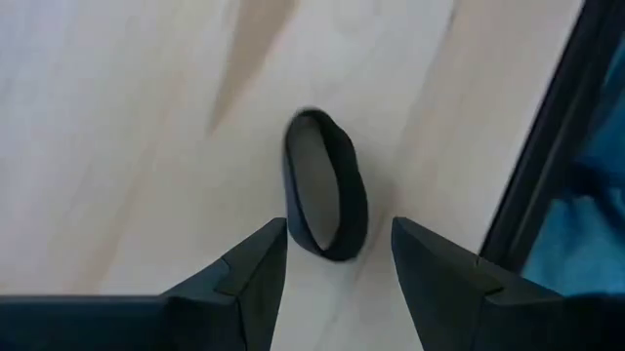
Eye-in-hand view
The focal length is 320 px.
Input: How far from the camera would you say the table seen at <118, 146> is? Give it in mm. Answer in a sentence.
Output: The table seen at <118, 146> is at a depth of 119 mm.
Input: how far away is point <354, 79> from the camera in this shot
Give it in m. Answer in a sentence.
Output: The distance from the camera to point <354, 79> is 0.127 m.
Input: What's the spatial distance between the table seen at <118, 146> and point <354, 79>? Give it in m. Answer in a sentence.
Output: Point <354, 79> lies at a distance from the table seen at <118, 146> of about 0.095 m.
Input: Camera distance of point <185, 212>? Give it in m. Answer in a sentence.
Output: Relative to the camera, point <185, 212> sits at a depth of 0.123 m.
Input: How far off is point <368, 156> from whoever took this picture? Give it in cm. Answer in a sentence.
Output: The depth of point <368, 156> is 13.0 cm.
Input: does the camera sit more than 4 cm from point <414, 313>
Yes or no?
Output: Yes.
